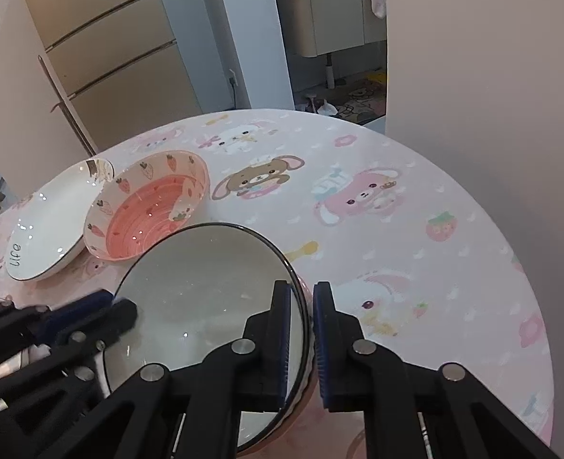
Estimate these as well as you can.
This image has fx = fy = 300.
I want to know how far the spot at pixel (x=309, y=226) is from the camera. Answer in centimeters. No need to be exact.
25 cm
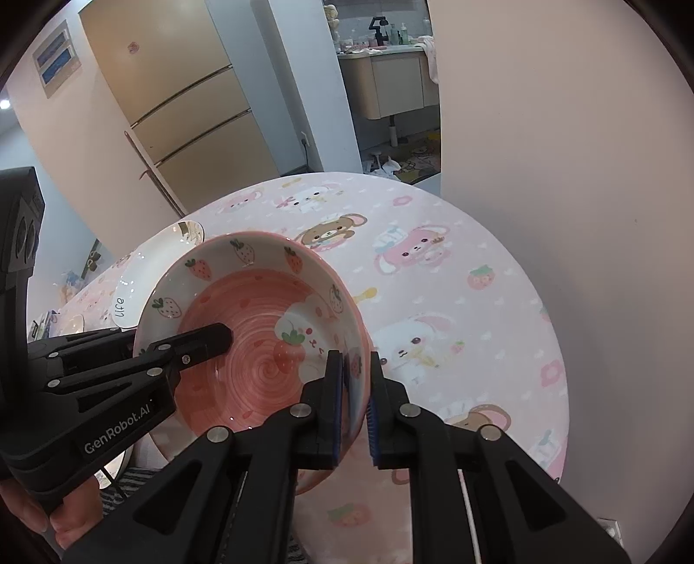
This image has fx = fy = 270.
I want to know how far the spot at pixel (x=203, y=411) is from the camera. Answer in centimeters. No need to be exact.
13 cm
